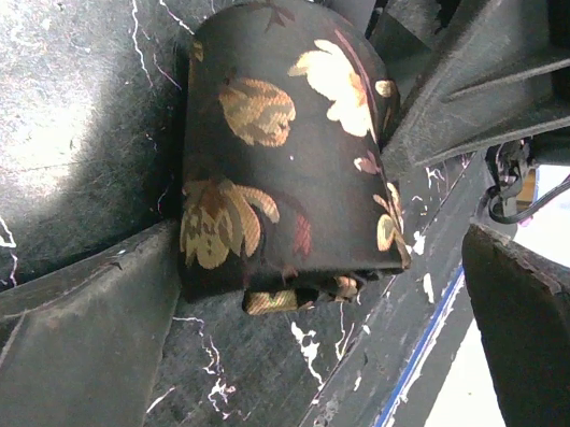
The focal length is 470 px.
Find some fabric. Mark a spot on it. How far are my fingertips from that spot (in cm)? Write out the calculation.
Where the fingertips would meet: at (321, 232), depth ≈ 14.9 cm
Fabric: at (291, 237), depth ≈ 11.0 cm
Forward = object depth - fingertip depth = 11.0 - 14.9 = -3.9 cm
Right of the fingertips ≈ -0.6 cm
Down from the fingertips ≈ -0.3 cm
Straight-line distance = √(forward² + right² + down²) = √((-3.9)² + (-0.6)² + (-0.3)²) = 4.0 cm
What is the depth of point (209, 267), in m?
0.114
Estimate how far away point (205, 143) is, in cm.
12.3
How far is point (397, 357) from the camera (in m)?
0.287
